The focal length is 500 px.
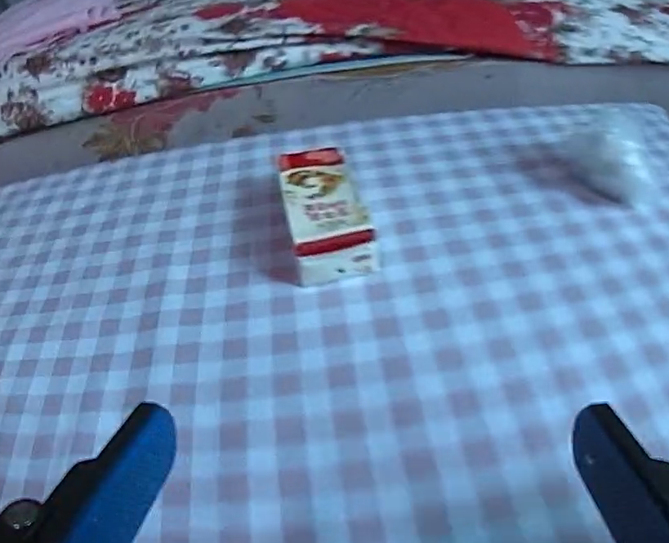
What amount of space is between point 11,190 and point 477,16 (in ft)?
1.797

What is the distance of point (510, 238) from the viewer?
0.322 metres

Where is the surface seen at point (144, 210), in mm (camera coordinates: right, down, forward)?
(-158, -50, 392)

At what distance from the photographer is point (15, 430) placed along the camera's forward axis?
0.788 feet

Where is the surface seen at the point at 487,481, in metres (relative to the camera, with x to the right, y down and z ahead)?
(0.067, 0.095, 0.204)

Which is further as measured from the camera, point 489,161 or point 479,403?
point 489,161

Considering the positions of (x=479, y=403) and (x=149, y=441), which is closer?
(x=149, y=441)

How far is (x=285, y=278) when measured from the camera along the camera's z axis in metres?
0.317

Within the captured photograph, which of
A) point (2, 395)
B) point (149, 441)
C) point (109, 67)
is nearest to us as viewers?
point (149, 441)

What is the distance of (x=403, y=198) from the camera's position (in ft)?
1.202

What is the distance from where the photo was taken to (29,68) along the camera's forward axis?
486mm

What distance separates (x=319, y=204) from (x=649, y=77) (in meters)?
0.504

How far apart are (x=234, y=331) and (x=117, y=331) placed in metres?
0.080

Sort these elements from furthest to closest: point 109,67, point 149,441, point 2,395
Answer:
point 109,67, point 2,395, point 149,441

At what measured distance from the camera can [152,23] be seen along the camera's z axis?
520 millimetres

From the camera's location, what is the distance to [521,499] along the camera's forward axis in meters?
0.194

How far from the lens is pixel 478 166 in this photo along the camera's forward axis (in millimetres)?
391

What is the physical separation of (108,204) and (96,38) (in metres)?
0.268

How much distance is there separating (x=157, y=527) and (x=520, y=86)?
0.541 m

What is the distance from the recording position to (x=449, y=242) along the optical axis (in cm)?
32.6

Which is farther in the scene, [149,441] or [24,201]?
[24,201]

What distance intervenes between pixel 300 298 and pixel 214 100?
299 millimetres

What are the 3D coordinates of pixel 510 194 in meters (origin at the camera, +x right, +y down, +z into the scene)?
(0.132, -0.058, 0.358)
